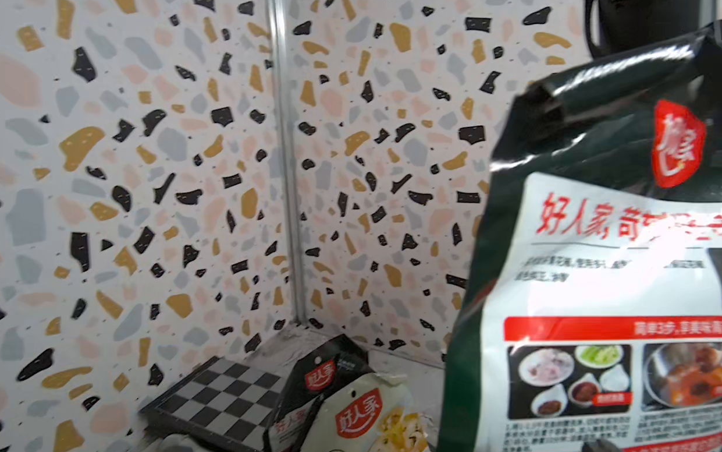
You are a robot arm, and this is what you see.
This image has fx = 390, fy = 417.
Give the depth of the spot at pixel (291, 216) relative to the camera. A rough figure will do.
=> 1029mm.
Give the depth of the spot at pixel (387, 45) relative to the camera. A rough figure will do.
=> 829mm.
Give the depth of the spot at pixel (145, 244) relative to the camera. A rough figure will do.
=> 709mm.
Give the depth of the spot at pixel (52, 189) relative to the camera. A rough figure will do.
=> 582mm.
Give the depth of the spot at pixel (363, 50) relative to the camera. A rough figure will do.
=> 856mm.
